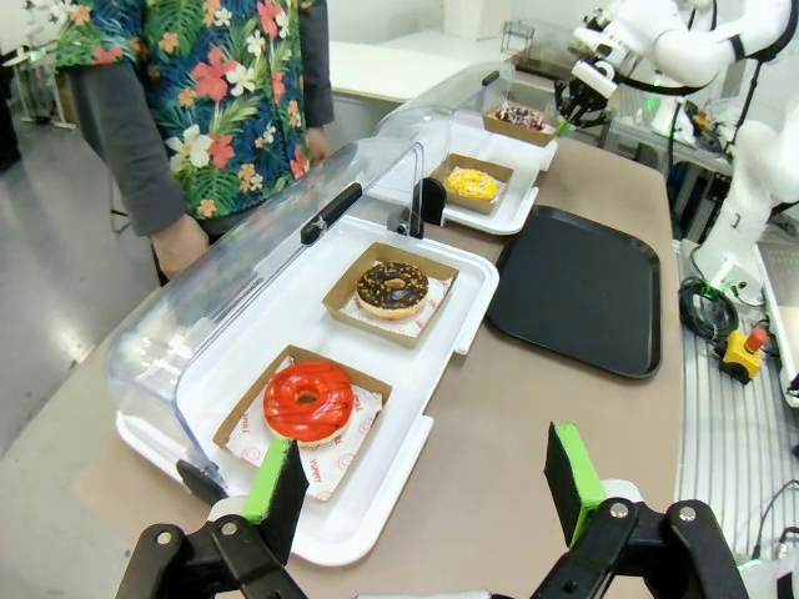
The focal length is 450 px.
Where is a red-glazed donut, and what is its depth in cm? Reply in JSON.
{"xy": [308, 398], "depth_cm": 45.8}
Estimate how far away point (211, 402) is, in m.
0.47
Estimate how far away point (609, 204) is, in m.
0.85
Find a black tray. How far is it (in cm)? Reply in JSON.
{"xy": [578, 293], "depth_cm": 64.4}
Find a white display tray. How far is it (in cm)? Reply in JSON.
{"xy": [340, 529], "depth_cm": 38.1}
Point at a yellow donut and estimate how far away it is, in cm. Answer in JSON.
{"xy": [467, 181], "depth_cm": 78.1}
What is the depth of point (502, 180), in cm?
86.5
